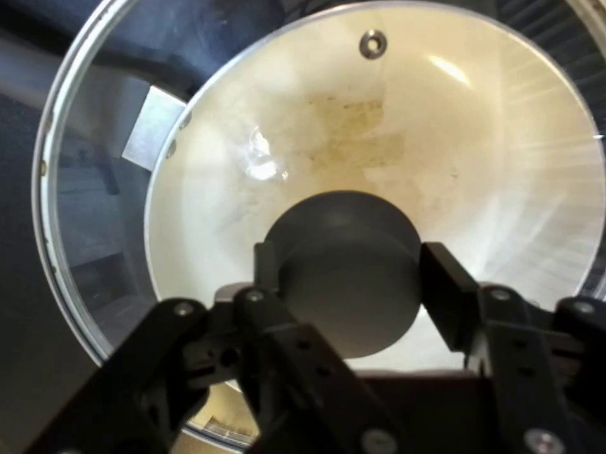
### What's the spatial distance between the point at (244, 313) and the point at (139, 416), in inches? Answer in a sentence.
The direct distance between the point at (244, 313) and the point at (139, 416) works out to 1.6in.

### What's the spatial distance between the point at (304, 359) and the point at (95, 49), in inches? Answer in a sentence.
The direct distance between the point at (304, 359) and the point at (95, 49) works out to 6.2in.

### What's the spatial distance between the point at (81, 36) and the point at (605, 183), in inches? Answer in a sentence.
The direct distance between the point at (81, 36) and the point at (605, 183) works out to 9.1in.

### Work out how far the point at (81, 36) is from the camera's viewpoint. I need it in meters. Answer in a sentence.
The estimated depth of the point at (81, 36) from the camera is 0.179m.

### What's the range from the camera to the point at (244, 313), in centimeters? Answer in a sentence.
The estimated depth of the point at (244, 313) from the camera is 11.6cm.

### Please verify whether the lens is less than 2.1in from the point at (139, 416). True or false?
False.

